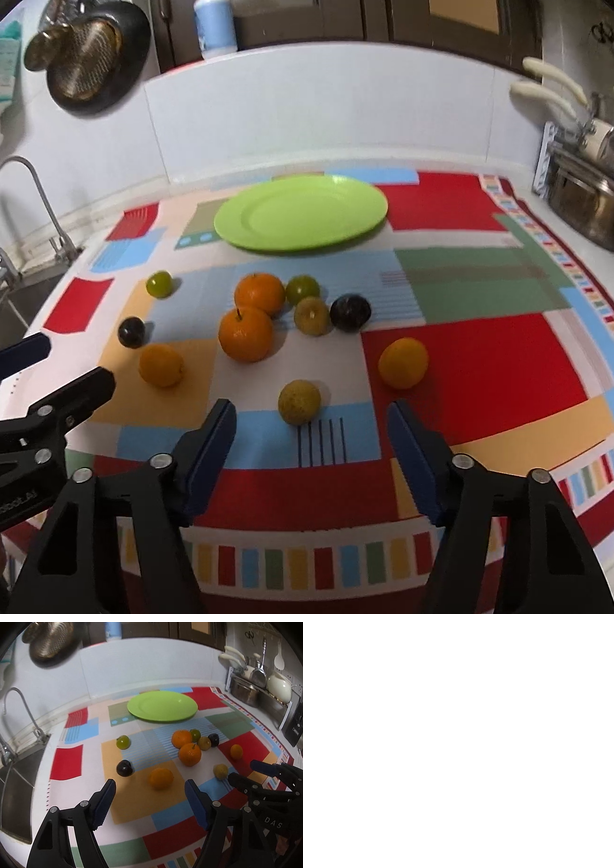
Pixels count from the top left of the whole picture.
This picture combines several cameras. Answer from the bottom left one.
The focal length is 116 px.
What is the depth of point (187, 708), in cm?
32.0
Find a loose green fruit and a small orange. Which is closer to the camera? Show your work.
Loose green fruit: pixel (123, 742), depth ≈ 22.1 cm
Small orange: pixel (160, 778), depth ≈ 16.0 cm
Depths: 16.0 < 22.1
Closer: small orange
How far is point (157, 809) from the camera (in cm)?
15.2
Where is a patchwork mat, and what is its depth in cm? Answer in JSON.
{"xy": [71, 758], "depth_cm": 22.1}
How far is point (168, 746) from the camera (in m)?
0.236
